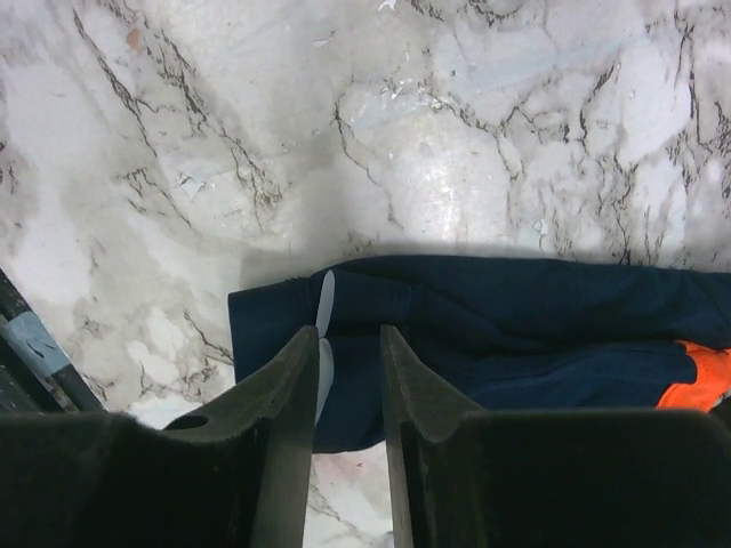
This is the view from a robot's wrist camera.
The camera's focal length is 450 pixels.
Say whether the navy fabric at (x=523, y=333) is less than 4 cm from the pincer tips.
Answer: no
